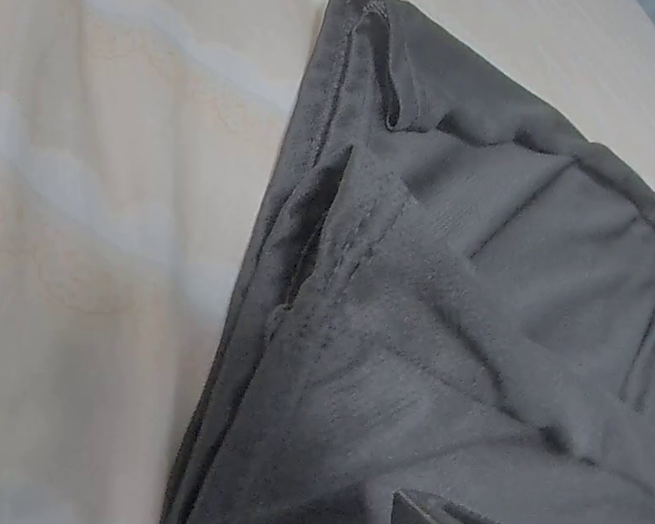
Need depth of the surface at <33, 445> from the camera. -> 0.079 metres
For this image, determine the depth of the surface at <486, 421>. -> 0.148 metres
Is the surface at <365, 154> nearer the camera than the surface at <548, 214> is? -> yes
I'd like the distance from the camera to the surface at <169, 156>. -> 0.120 metres
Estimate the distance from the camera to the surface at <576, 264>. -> 0.216 metres
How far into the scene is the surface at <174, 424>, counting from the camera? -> 0.099 metres
